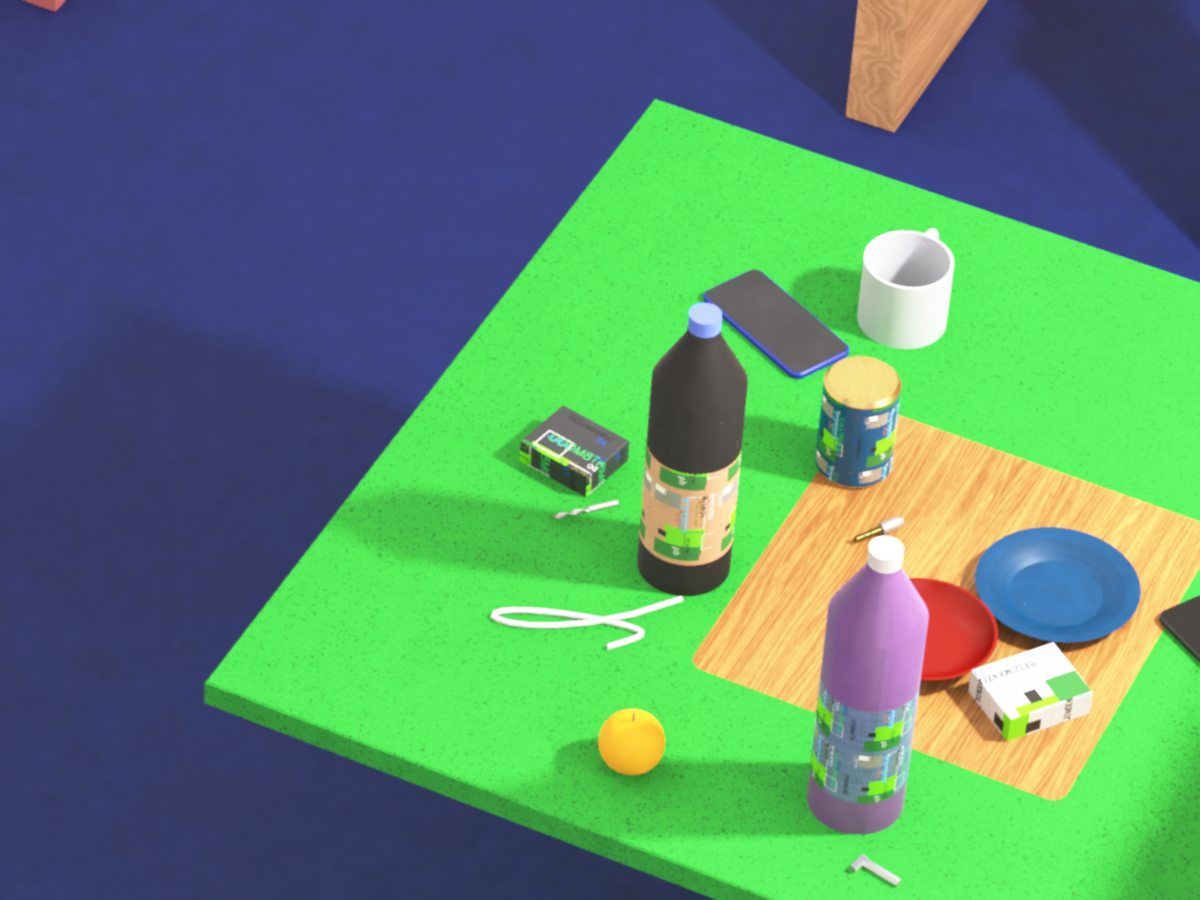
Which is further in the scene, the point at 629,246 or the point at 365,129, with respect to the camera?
the point at 365,129

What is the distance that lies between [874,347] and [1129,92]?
141.1 cm

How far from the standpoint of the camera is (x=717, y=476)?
4.81 meters

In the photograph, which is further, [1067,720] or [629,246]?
[629,246]

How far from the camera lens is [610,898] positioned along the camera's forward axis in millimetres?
5455

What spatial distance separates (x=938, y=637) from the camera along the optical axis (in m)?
4.88

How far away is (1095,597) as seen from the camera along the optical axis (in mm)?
4929

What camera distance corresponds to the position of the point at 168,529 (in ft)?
19.12

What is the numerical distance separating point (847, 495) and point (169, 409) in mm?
1201

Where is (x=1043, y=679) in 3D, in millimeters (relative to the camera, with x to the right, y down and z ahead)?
(405, 210, 4809)

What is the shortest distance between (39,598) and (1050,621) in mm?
1327

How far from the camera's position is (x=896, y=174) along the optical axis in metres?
6.35

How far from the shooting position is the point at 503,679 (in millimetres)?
4814

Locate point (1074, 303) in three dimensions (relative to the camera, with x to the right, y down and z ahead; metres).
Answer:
(0.473, -0.146, 5.247)

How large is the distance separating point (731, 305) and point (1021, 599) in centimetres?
47.9

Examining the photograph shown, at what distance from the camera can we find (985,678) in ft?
15.77

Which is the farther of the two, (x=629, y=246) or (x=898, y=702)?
(x=629, y=246)
